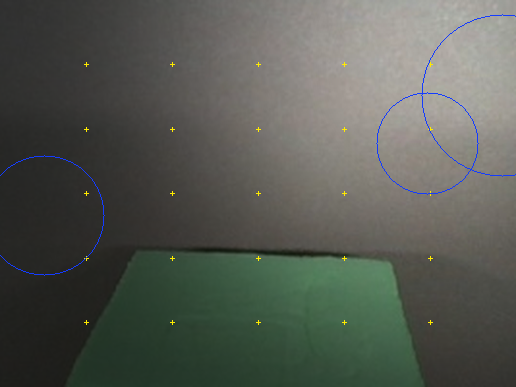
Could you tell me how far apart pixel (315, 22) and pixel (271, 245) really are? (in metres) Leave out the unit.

0.056

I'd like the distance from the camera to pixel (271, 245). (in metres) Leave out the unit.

0.192

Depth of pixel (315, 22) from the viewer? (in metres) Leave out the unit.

0.180

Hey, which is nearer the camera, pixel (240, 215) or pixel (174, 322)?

pixel (174, 322)

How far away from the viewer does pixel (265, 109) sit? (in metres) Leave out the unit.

0.185

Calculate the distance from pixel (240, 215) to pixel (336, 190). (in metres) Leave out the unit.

0.025

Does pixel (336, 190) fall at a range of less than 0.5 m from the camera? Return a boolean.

True

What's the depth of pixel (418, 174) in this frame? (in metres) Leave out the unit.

0.187

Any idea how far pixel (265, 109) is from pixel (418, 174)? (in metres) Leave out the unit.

0.042

